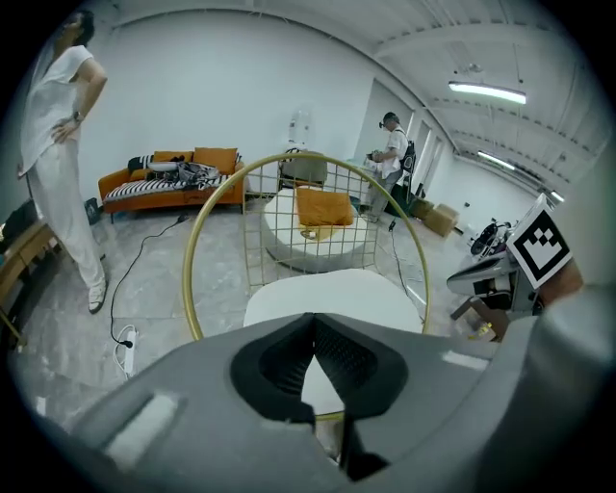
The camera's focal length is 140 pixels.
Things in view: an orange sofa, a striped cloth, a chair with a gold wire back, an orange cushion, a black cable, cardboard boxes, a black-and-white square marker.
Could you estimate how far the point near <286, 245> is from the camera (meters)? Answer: 0.95 m
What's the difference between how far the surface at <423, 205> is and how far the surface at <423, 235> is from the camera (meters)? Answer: 0.64 m
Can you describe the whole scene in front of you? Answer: I'm in a large white room with a shiny grey floor and strip lights on the ceiling. A chair with a gold wire-grid back and a white seat is right in front of my gripper, with a rounded white piece of furniture behind it. One person stands on the left with a hand on their hip, and another in a cap stands further back.
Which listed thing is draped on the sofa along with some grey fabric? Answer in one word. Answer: Cloth
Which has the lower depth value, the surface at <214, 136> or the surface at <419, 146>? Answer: the surface at <214, 136>
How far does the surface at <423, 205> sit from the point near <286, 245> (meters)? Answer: 3.74 m
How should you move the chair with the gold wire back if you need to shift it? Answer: Grip the gold rim of its back firmly and slide it slowly, keeping clear of the cables on the floor.
